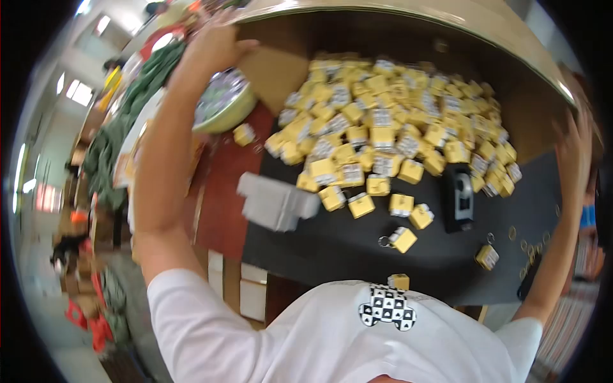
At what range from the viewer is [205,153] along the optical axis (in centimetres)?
60.5

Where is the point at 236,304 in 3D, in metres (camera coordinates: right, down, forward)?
(-0.370, 0.513, 0.860)

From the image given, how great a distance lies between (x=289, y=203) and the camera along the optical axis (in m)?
0.432

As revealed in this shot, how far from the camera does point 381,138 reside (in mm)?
374

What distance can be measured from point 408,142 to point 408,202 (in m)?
0.124

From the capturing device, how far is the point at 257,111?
592 mm

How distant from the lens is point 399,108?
408 mm

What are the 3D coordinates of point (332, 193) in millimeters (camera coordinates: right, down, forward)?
(47, -20, 418)

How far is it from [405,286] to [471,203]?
23.5 centimetres

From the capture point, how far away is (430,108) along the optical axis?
1.246 feet

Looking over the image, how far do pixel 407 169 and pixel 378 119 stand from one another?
12.6 cm

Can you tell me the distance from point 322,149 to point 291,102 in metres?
0.206

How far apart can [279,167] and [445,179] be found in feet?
1.727

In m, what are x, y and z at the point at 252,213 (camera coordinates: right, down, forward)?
(-0.139, 0.025, 0.461)

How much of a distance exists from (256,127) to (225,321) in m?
0.547

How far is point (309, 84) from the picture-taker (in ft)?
1.614

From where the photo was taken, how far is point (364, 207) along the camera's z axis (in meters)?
0.400

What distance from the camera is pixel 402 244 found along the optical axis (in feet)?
1.193
